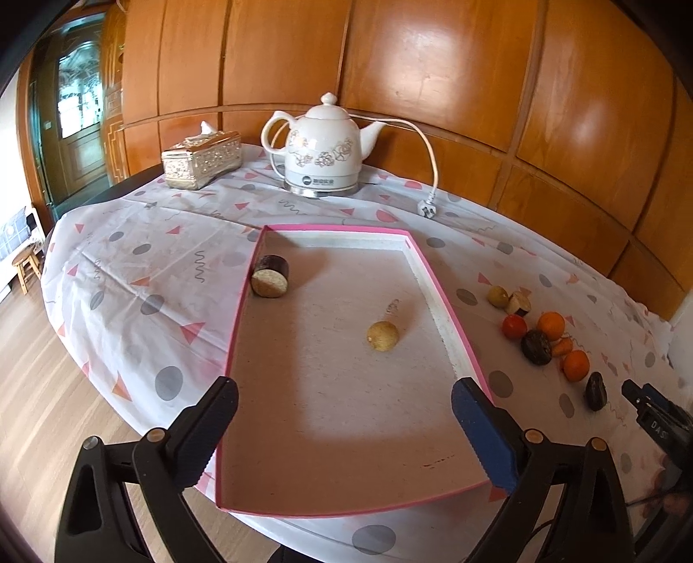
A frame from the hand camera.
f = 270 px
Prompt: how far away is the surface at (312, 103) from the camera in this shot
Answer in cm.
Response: It's 48.8 centimeters away.

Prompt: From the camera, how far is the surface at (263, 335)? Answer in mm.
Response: I'd say 220 millimeters.

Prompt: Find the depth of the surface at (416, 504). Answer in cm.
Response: 11.5 centimeters, roughly.

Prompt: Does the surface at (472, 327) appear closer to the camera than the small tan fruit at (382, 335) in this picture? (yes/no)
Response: no

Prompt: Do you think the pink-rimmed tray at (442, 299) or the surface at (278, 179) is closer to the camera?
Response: It's the pink-rimmed tray at (442, 299).

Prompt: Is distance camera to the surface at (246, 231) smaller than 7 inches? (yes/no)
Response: no

